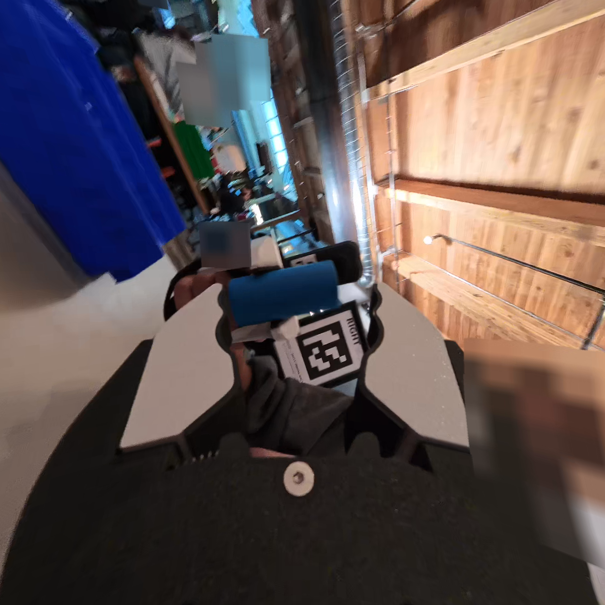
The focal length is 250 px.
pixel column 168, row 88 depth value ... 1.70 m
pixel column 523, row 281 vs pixel column 298, row 413 nearer ... Pixel column 298, row 413
pixel column 465, row 172 camera range ... 2.91 m
pixel column 535, row 312 vs pixel column 550, row 5 nearer camera ... Pixel column 550, row 5
camera-to-pixel column 127, row 421 distance ... 0.06 m
